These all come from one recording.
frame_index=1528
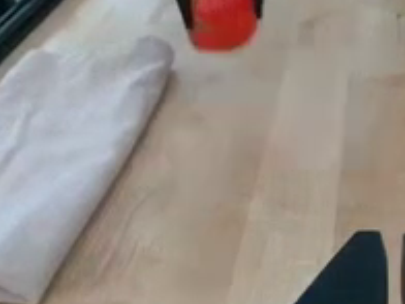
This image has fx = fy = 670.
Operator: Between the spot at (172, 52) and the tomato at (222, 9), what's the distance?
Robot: 0.112 metres
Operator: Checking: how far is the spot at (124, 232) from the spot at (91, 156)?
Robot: 0.068 metres
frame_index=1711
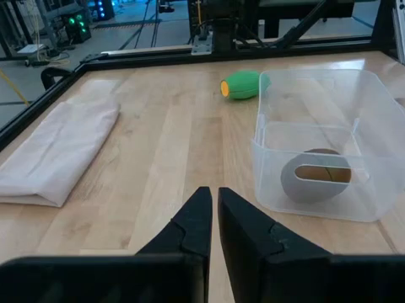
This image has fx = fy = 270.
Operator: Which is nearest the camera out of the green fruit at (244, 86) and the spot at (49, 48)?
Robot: The green fruit at (244, 86)
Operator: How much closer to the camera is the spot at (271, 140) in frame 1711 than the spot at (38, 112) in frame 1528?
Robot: 0.092 metres
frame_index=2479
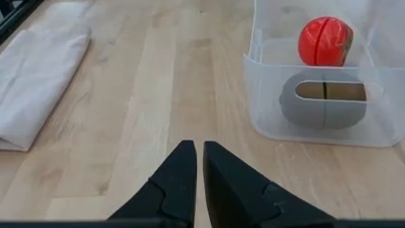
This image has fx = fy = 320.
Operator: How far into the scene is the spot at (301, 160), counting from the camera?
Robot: 0.269 metres
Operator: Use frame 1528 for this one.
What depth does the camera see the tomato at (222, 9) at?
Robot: 0.401 metres
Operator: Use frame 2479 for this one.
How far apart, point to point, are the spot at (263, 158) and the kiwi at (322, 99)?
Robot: 0.068 metres
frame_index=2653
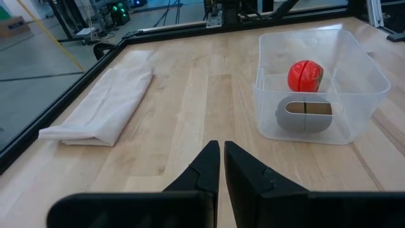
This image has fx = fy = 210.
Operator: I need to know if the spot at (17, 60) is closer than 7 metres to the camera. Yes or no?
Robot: Yes
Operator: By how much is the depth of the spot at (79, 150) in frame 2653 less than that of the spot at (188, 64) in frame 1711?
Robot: 0.352 metres
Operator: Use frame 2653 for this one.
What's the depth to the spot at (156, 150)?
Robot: 0.295 metres
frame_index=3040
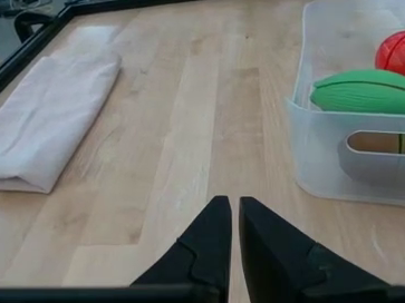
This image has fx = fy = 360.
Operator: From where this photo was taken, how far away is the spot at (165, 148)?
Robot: 0.339 metres
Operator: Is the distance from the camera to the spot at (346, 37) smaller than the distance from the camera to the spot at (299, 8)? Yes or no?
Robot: Yes
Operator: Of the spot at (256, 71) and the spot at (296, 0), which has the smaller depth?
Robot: The spot at (256, 71)
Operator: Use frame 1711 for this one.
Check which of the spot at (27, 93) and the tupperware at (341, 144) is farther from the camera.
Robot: The spot at (27, 93)
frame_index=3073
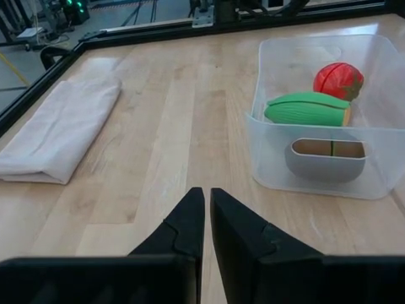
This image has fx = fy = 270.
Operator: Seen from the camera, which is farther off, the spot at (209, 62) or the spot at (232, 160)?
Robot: The spot at (209, 62)
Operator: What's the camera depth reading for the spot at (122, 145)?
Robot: 0.351 metres
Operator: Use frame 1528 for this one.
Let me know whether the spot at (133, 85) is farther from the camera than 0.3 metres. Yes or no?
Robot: Yes
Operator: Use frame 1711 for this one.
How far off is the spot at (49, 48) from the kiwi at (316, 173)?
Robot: 4.295 metres
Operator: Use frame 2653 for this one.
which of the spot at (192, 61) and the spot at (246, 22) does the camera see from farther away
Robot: The spot at (246, 22)
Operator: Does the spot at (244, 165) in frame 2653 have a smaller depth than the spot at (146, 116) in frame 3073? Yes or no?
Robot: Yes
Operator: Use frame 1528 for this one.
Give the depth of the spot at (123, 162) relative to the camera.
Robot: 0.418 metres
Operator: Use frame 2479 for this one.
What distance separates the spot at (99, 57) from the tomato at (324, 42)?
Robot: 0.282 metres
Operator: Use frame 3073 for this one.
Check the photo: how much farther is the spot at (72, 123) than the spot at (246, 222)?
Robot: 0.310 metres
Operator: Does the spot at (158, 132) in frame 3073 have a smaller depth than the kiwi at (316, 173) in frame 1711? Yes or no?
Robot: No
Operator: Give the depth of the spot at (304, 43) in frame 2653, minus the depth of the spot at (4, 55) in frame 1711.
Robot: -3.276 metres
